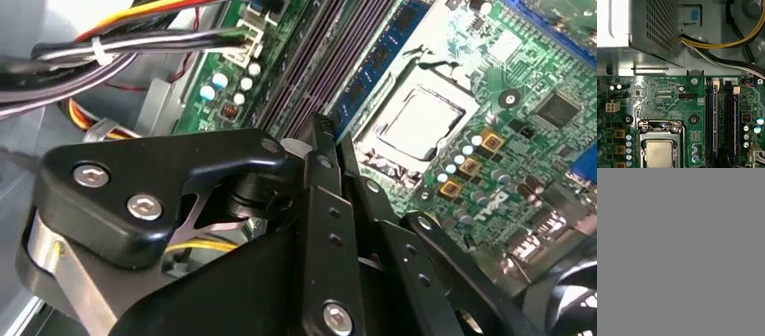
What is the depth value of the processor socket located at (658, 151)? Answer: 214 millimeters
What is the depth value of pixel (706, 79)? Answer: 199 millimeters
What is the depth value of pixel (599, 146)? Answer: 231 millimeters
